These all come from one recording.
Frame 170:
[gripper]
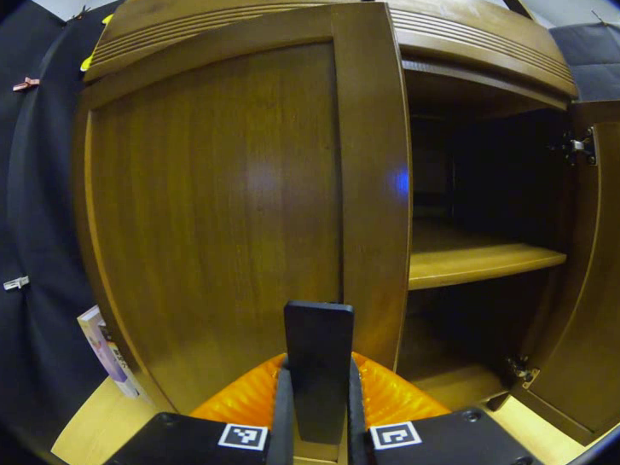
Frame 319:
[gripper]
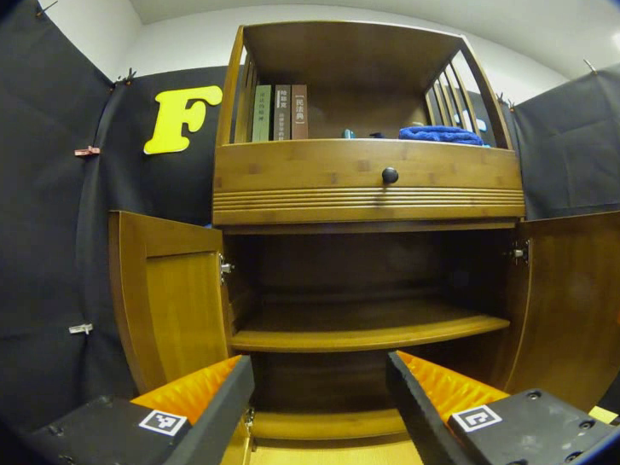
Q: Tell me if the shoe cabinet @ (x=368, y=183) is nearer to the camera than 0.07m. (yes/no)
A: no
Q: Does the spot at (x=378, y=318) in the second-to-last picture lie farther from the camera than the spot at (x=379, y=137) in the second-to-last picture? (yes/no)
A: yes
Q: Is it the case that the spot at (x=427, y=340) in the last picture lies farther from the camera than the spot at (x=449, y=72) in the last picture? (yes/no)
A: no
